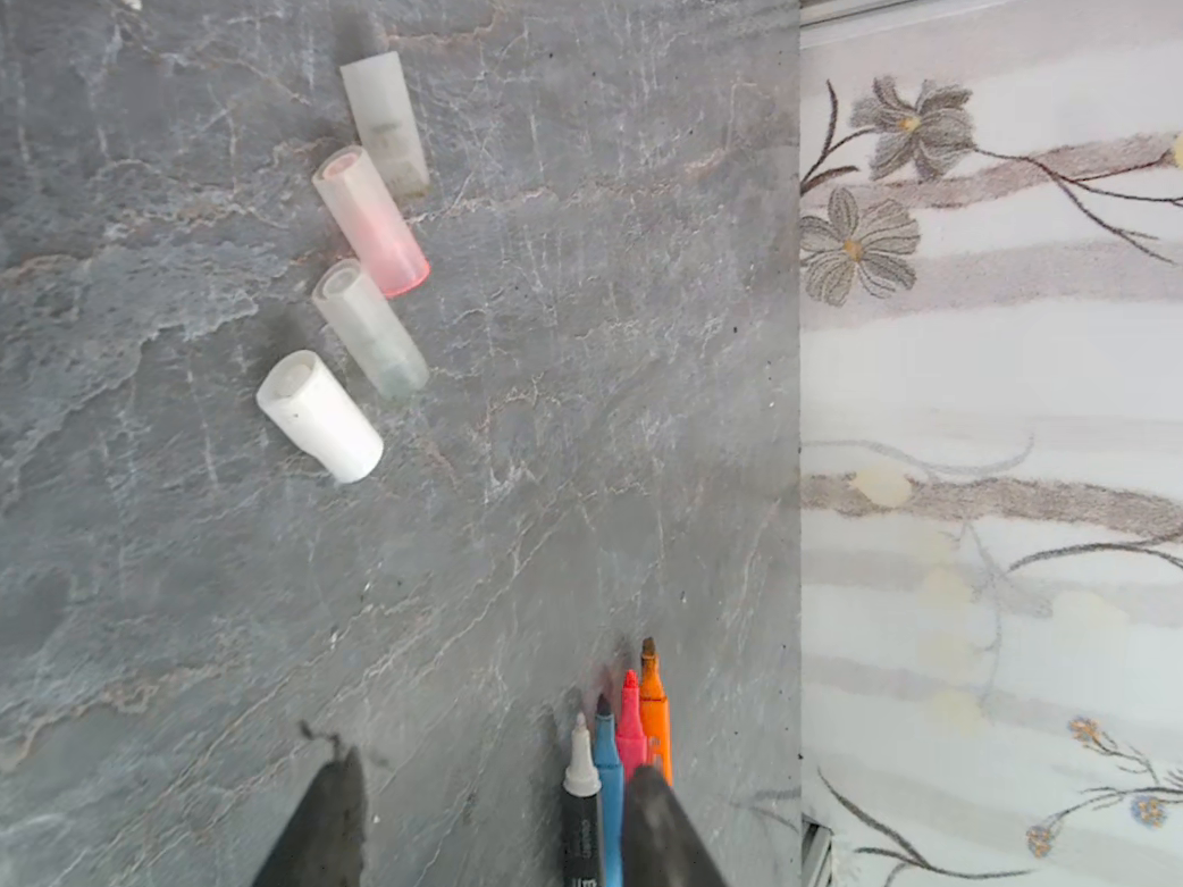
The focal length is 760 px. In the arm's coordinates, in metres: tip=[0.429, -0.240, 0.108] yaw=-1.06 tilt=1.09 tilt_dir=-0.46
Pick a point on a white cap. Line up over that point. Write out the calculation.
White cap: at (307, 403)
Going straight down, the gripper lands at: (86, 663)
Offset right in the image: about 0.042 m
Offset up in the image: about 0.045 m
Image right, in the arm's axes = (cos(yaw), sin(yaw)) = (cos(-1.06), sin(-1.06)) = (0.489, -0.872)
Image up, in the arm's axes = (-sin(yaw), cos(yaw)) = (0.872, 0.489)
Move = offset right * image right + offset up * image up = 0.042 * (0.489, -0.872) + 0.045 * (0.872, 0.489) = (0.060, -0.015) m
New position = tip + move = (0.429, -0.240) + (0.060, -0.015) = (0.489, -0.255) m
Distance to move = sqrt(0.060^2 + (-0.015)^2) = 0.062 m
Lined up already (within 0.02 m)? 0.062 >= 0.02, so no
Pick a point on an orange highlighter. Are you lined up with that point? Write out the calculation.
Orange highlighter: at (655, 687)
Going straight down, the gripper lands at: (86, 663)
Offset right in the image: about 0.259 m
Offset up in the image: about -0.076 m
Image right, in the arm's axes = (cos(yaw), sin(yaw)) = (cos(-1.06), sin(-1.06)) = (0.489, -0.872)
Image up, in the arm's axes = (-sin(yaw), cos(yaw)) = (0.872, 0.489)
Move = offset right * image right + offset up * image up = 0.259 * (0.489, -0.872) + (-0.076) * (0.872, 0.489) = (0.060, -0.263) m
New position = tip + move = (0.429, -0.240) + (0.060, -0.263) = (0.489, -0.503) m
Distance to move = sqrt(0.060^2 + (-0.263)^2) = 0.270 m
Lined up (within 0.02 m)? 0.270 >= 0.02, so no
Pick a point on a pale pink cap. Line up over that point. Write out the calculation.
Pale pink cap: at (352, 185)
Going straight down, the gripper lands at: (86, 663)
Offset right in the image: about 0.056 m
Offset up in the image: about 0.096 m
Image right, in the arm's axes = (cos(yaw), sin(yaw)) = (cos(-1.06), sin(-1.06)) = (0.489, -0.872)
Image up, in the arm's axes = (-sin(yaw), cos(yaw)) = (0.872, 0.489)
Move = offset right * image right + offset up * image up = 0.056 * (0.489, -0.872) + 0.096 * (0.872, 0.489) = (0.111, -0.002) m
New position = tip + move = (0.429, -0.240) + (0.111, -0.002) = (0.540, -0.242) m
Distance to move = sqrt(0.111^2 + (-0.002)^2) = 0.111 m
Lined up already (within 0.02 m)? 0.111 >= 0.02, so no
